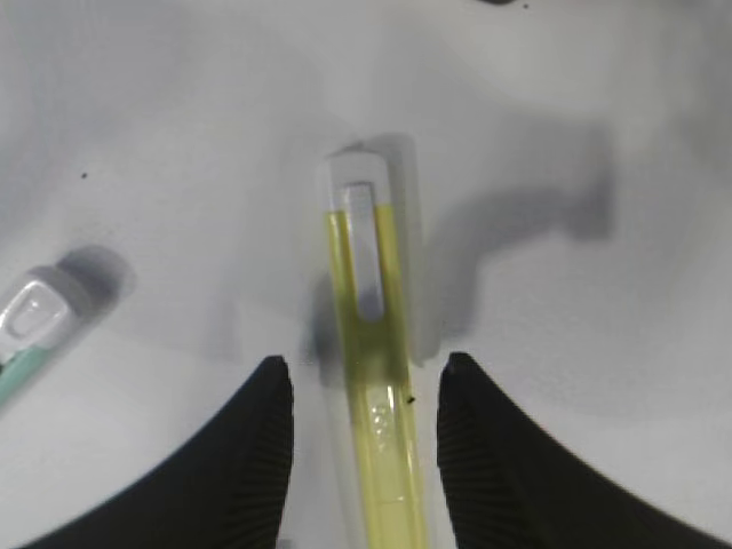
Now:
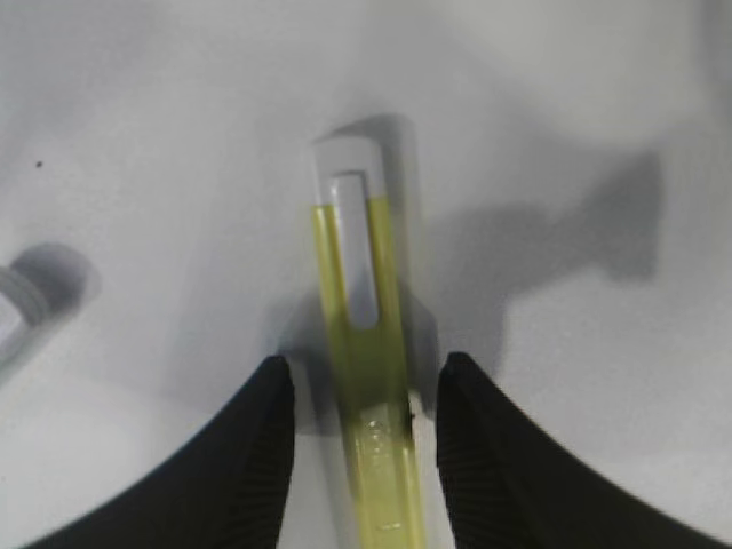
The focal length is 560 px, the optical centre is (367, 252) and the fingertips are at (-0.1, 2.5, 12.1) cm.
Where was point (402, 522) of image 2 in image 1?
[403, 495]
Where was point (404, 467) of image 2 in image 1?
[405, 444]
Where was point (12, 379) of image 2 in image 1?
[53, 367]
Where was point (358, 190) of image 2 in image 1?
[367, 198]
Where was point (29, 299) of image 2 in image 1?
[75, 293]
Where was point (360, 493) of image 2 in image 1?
[365, 469]
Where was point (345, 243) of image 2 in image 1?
[355, 244]
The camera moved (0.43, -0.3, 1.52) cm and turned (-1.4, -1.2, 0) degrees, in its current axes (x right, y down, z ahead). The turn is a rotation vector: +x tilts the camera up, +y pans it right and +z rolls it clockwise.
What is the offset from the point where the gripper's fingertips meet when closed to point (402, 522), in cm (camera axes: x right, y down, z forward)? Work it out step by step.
Same point in image 1: (403, 495)
Lens distortion: small
Corrected for the turn = (403, 495) rotated by (1.4, 1.2, 0) degrees = (414, 479)
Disparity in y = 479 - 522 = -43 px
Pixels from centre = 479 - 252 = 227 px
Depth = (focal length * move down - pixels from centre * move ahead) / disparity = (560 * (-0.3) - 227 * 1.52) / (-43) = (-168 - 345.04) / (-43) = -513.04 / (-43) = 11.9 cm
Right of the camera = (x - centre x) * depth / focal length = (402 - 367) * 11.9 / 560 = 0.7 cm
Down from the camera = (y - centre y) * depth / focal length = (522 - 252) * 11.9 / 560 = 5.7 cm
From the fingertips = (right, down, depth) - fingertips = (0.7, 5.7, 11.9) - (-0.1, 2.5, 12.1) = (0.8, 3.2, -0.2) cm
If I closed now, would that point be between the fingertips? no
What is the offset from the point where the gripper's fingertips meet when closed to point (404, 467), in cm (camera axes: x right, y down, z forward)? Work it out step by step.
Same point in image 1: (405, 444)
Lens distortion: small
Corrected for the turn = (405, 444) rotated by (1.4, 1.2, 0) degrees = (416, 429)
Disparity in y = 429 - 467 = -38 px
Pixels from centre = 429 - 252 = 177 px
Depth = (focal length * move down - pixels from centre * move ahead) / disparity = (560 * (-0.3) - 177 * 1.52) / (-38) = (-168 - 269.04) / (-38) = -437.04 / (-38) = 11.5 cm
Right of the camera = (x - centre x) * depth / focal length = (404 - 367) * 11.5 / 560 = 0.8 cm
Down from the camera = (y - centre y) * depth / focal length = (467 - 252) * 11.5 / 560 = 4.4 cm
From the fingertips = (right, down, depth) - fingertips = (0.8, 4.4, 11.5) - (-0.1, 2.5, 12.1) = (0.9, 1.9, -0.6) cm
If I closed now, would that point be between the fingertips? maybe
